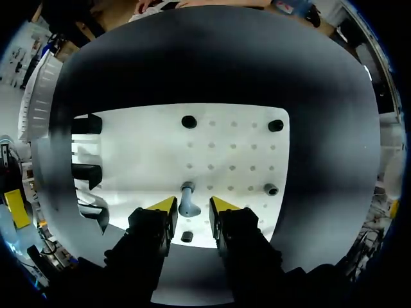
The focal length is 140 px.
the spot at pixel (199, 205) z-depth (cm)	12.7
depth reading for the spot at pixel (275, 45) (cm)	11.5
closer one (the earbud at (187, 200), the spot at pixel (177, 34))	earbud at (187, 200)
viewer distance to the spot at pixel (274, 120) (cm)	10.8
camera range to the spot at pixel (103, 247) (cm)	16.1
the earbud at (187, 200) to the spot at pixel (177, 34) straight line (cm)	19.4
